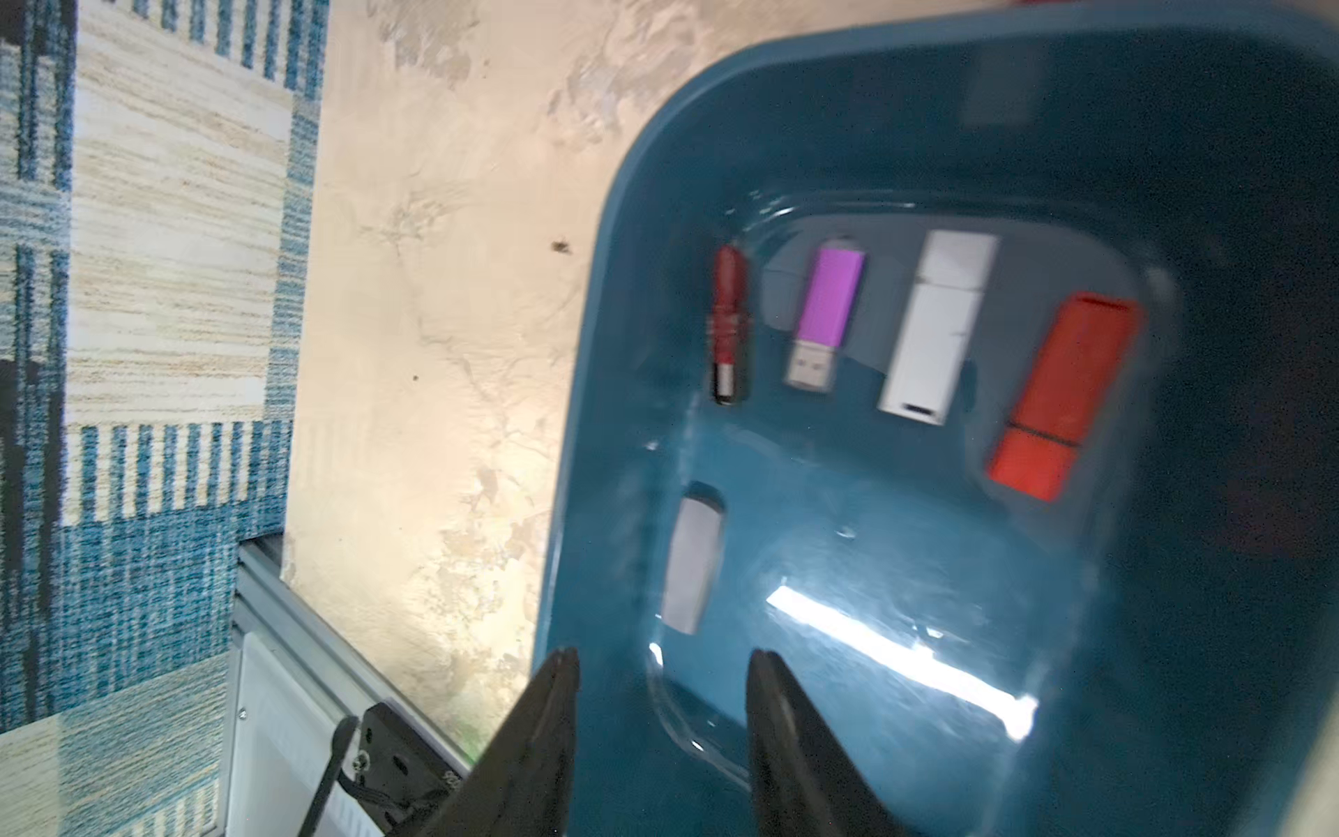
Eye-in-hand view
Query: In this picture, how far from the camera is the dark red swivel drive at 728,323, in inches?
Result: The dark red swivel drive at 728,323 sits about 7.1 in away.
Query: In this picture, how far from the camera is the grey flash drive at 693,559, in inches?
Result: The grey flash drive at 693,559 sits about 7.8 in away.
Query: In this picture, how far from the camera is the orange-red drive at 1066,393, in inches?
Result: The orange-red drive at 1066,393 sits about 5.5 in away.
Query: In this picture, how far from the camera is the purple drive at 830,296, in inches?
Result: The purple drive at 830,296 sits about 6.6 in away.
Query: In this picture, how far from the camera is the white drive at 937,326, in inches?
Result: The white drive at 937,326 sits about 6.0 in away.
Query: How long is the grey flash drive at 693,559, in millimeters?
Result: About 55 mm.
